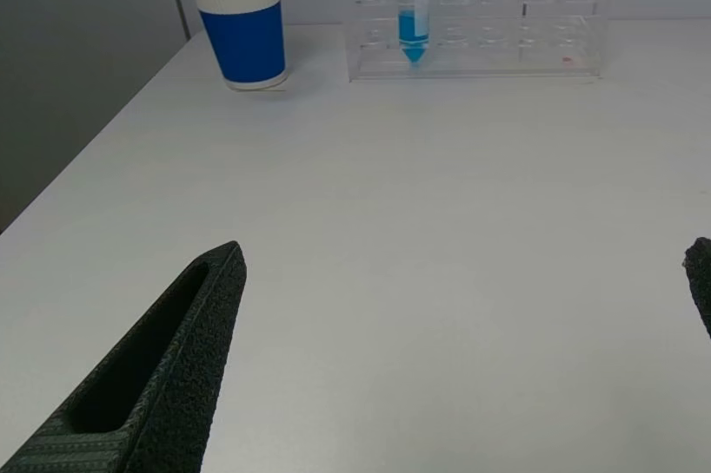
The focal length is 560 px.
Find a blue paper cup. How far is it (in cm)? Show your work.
Location: (238, 7)
Edges: (206, 30), (281, 24)
Span in the image = sqrt((281 - 206)^2 + (30 - 24)^2) = 75 px
Real span: about 6.4 cm
Distance = focal length * real span / span in the image = 560 * 6.4 / 75 = 47.8 cm
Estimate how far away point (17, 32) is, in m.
0.72
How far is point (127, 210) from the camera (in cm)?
38.0
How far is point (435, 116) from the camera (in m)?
0.47
